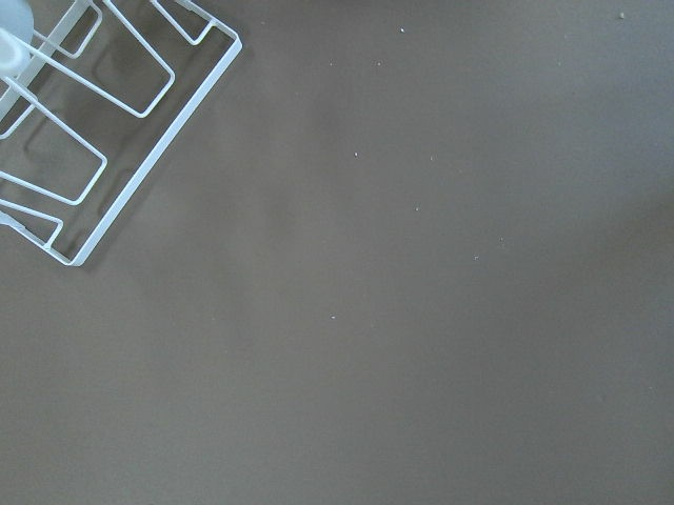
(1) From this vantage point, how far off is the spot at pixel (92, 451)? Give it in centimetres. Reply in plain English.
Solution: About 37.1 centimeters from the camera.
(2) distance from camera to the spot at pixel (410, 466)? Give it in centimetres. Reply in plain English.
Solution: Depth: 37.0 centimeters.
(3) is the spot at pixel (589, 247) closer than 20 centimeters to the camera
Answer yes or no.
Solution: No
(4) Under 28 centimeters from the camera, the spot at pixel (439, 340)? Answer yes or no.
Solution: No
(5) Tell me the distance from the camera to the spot at pixel (211, 60). Give it in centimetres. Reply in plain English.
Solution: 39.1 centimeters or so.
(6) what's the real distance the spot at pixel (211, 60) to the spot at pixel (129, 211)
Give it in centimetres. Reply in plain English.
Solution: I get 13.7 centimeters.
